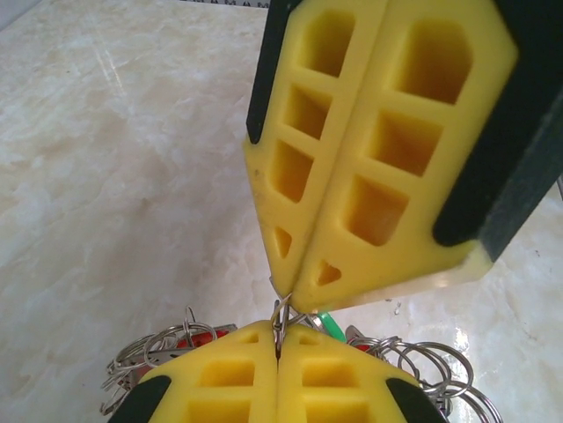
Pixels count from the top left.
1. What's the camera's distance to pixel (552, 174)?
Pixel (552, 174) sits about 61 mm away.
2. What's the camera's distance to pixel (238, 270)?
Pixel (238, 270) sits about 268 mm away.
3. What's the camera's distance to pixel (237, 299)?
Pixel (237, 299) sits about 254 mm away.
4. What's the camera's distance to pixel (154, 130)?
Pixel (154, 130) sits about 362 mm away.
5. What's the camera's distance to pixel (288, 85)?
Pixel (288, 85) sits about 65 mm away.
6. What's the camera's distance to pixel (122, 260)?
Pixel (122, 260) sits about 274 mm away.
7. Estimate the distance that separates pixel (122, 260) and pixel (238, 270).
roughly 94 mm
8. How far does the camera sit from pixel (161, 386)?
About 61 mm from the camera.
